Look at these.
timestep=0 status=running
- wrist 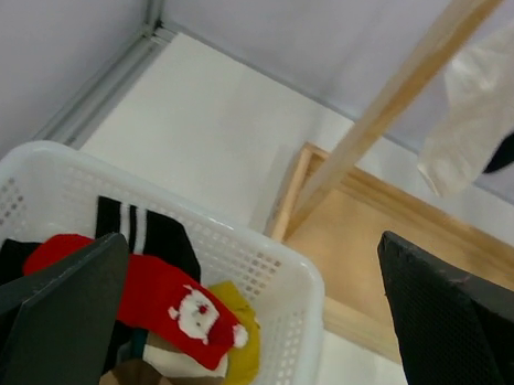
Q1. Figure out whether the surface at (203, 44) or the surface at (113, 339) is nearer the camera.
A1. the surface at (113, 339)

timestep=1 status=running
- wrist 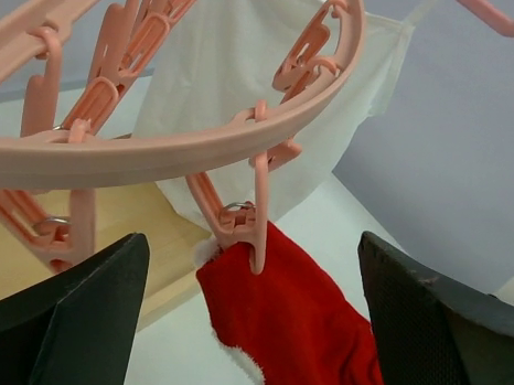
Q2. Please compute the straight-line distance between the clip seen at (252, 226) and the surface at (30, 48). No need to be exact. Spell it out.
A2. ninety-five millimetres

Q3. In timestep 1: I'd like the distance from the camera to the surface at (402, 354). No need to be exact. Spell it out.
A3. one hundred six millimetres

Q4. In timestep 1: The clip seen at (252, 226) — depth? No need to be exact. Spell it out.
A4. one hundred sixty-six millimetres

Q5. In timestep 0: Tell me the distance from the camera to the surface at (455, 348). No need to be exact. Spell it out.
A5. ninety-four millimetres

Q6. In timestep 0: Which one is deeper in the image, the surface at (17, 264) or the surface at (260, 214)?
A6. the surface at (260, 214)

